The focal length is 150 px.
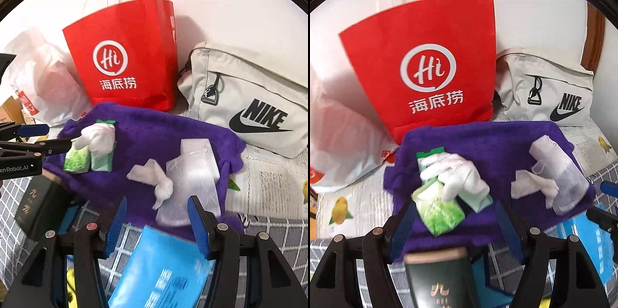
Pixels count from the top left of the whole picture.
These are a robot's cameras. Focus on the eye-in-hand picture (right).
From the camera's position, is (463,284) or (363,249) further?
(463,284)

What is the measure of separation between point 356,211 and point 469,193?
9.03 inches

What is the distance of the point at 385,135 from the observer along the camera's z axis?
29.2 cm

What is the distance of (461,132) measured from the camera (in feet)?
0.93

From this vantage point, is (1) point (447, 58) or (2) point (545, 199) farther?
(2) point (545, 199)

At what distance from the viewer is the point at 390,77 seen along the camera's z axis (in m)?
0.18

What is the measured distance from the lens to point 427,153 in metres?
0.28

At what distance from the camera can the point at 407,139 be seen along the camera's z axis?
0.27 m

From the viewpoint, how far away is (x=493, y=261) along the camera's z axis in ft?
0.55

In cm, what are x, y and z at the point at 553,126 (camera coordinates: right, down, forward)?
(20.4, -6.6, 28.1)

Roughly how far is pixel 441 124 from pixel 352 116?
17.8 centimetres

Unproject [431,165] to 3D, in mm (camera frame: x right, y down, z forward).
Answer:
(-48, 17, 215)

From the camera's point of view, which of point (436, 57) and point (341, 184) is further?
point (341, 184)

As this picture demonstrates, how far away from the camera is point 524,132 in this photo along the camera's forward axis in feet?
0.95

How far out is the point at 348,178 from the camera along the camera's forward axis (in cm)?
21.8

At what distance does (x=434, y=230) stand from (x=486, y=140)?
19.3cm

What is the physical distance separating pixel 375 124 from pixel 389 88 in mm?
107
